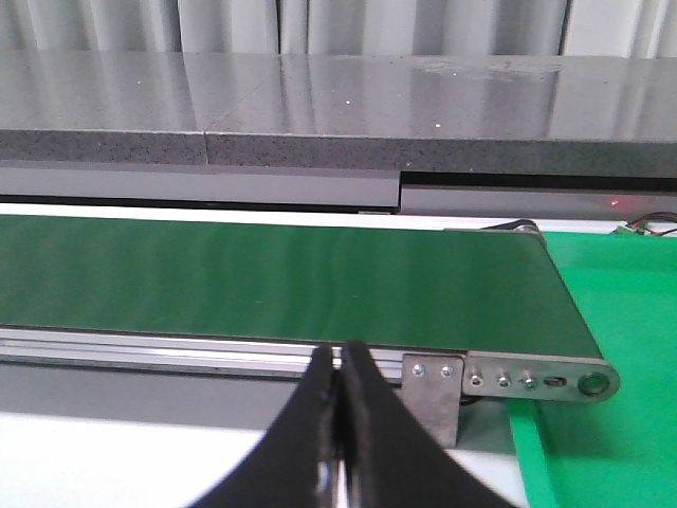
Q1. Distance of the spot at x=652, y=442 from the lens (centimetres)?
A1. 30.8 cm

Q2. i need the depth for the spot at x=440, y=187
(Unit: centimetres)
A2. 59.7 cm

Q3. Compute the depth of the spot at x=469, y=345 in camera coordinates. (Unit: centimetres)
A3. 28.9 cm

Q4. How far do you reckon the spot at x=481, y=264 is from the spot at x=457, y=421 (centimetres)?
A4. 11.5 cm

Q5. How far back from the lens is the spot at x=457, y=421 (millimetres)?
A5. 303 mm

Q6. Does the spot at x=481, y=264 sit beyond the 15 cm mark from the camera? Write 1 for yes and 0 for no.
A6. 1

